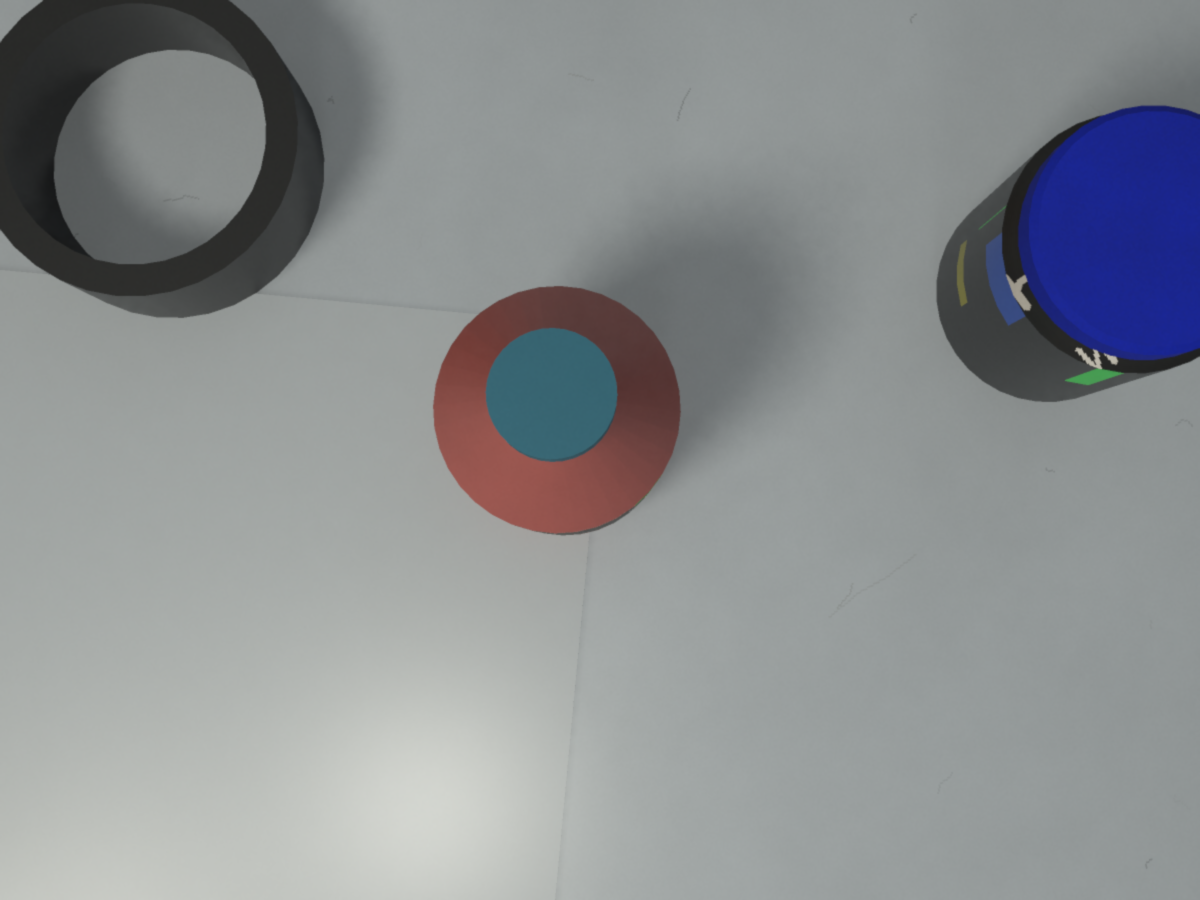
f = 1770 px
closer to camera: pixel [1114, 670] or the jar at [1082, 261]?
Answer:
the jar at [1082, 261]
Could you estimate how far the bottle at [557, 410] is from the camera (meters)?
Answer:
0.40 m
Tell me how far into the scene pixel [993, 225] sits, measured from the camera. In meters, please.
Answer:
0.47 m
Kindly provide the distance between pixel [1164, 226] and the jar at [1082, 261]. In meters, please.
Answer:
0.02 m
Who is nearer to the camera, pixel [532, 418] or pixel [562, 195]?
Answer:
pixel [532, 418]
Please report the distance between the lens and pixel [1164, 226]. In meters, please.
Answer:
0.44 m
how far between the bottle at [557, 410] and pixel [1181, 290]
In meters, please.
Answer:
0.16 m
